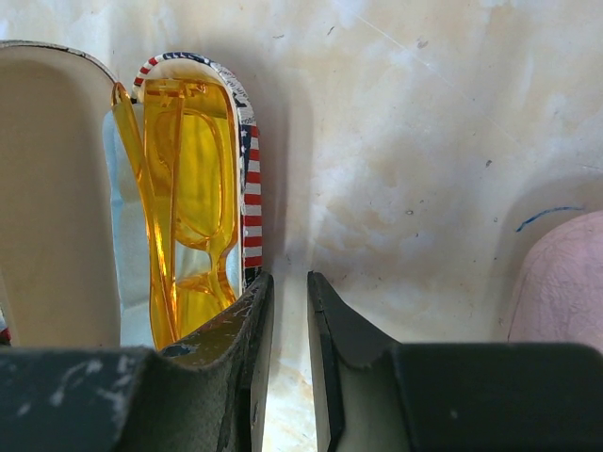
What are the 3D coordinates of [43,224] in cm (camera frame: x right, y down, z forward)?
(-8.4, -0.1, 11.9)

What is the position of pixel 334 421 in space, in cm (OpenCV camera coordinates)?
(0.6, 3.4, 6.4)

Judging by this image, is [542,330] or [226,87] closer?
[542,330]

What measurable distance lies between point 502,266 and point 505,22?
7.1 centimetres

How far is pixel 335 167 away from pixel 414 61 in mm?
42

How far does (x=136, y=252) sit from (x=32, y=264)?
0.03m

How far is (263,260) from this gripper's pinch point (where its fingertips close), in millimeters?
18

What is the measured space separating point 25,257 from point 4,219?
14mm

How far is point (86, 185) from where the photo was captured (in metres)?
0.13

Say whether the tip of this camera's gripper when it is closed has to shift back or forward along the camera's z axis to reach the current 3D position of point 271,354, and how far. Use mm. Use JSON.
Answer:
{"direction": "forward", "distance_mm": 27}

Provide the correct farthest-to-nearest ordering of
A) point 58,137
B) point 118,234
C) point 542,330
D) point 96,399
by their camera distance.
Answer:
point 118,234 > point 58,137 > point 542,330 > point 96,399

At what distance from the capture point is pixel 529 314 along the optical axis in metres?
0.09

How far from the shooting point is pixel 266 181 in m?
0.15

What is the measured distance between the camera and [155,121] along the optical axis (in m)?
0.13

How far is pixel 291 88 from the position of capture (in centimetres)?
13.2

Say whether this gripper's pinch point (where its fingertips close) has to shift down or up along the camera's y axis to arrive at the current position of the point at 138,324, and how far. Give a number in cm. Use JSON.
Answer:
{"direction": "down", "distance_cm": 1.9}

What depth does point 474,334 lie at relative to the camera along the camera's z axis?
0.13 m

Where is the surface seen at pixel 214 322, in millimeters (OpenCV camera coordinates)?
(-22, 24, 93)

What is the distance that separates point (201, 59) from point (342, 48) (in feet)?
0.15

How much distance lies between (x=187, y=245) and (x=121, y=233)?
0.98 inches

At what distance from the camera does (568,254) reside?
0.08 metres

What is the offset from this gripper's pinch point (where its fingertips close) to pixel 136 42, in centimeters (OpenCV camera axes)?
(-6.7, -10.0, 0.7)

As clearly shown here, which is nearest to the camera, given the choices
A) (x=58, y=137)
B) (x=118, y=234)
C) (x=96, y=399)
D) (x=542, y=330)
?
(x=96, y=399)

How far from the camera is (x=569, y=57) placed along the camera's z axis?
95 millimetres

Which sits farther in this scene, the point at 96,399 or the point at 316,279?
the point at 316,279

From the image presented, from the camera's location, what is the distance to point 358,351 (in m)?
0.07
